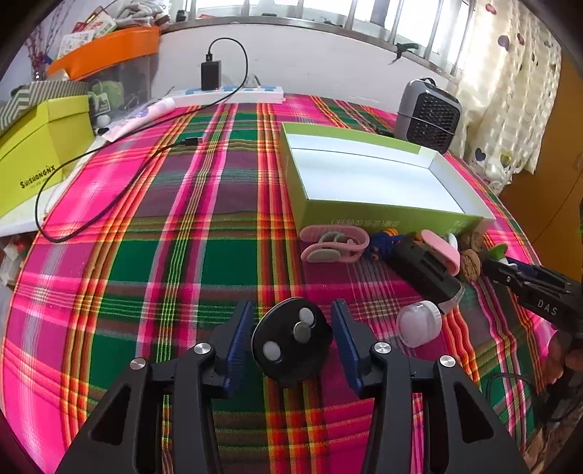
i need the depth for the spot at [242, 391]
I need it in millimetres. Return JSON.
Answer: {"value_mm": 98}
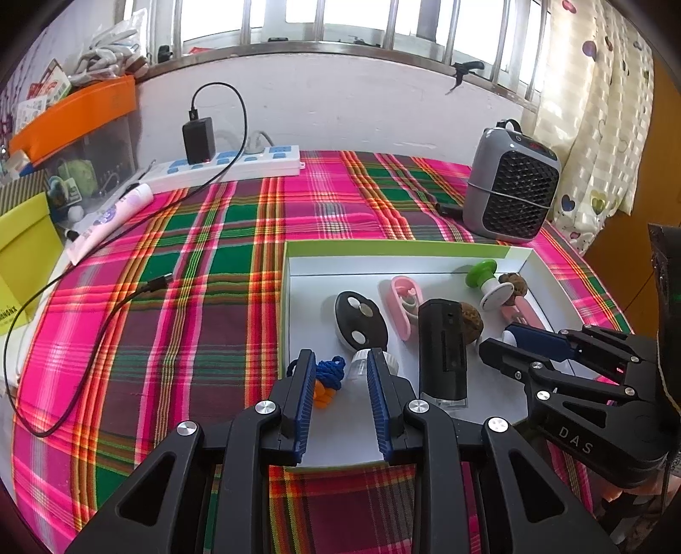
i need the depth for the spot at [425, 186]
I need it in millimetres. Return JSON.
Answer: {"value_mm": 363}
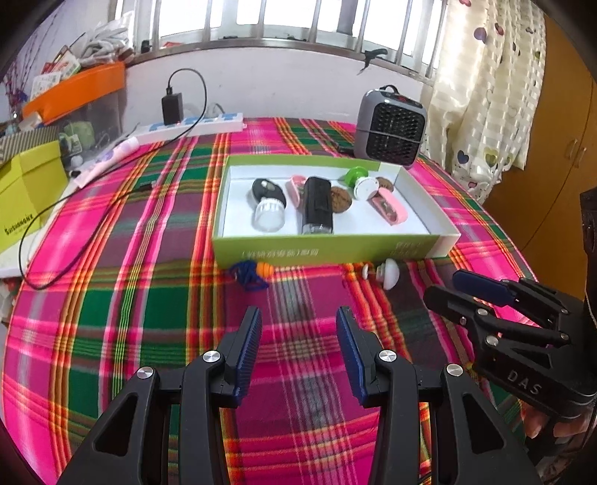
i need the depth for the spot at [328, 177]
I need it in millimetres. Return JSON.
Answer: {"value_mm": 290}
